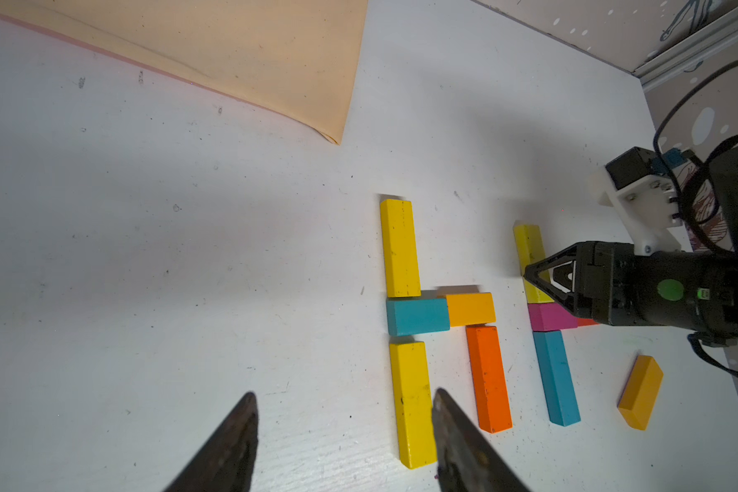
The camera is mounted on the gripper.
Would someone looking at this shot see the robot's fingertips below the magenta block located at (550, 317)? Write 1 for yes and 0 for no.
1
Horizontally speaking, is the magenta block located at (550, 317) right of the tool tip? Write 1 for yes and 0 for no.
1
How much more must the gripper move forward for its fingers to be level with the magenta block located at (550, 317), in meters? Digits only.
0.19
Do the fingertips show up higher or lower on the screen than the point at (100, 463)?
higher
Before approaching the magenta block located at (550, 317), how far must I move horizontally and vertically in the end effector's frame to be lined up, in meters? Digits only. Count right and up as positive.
(0.24, -0.13)
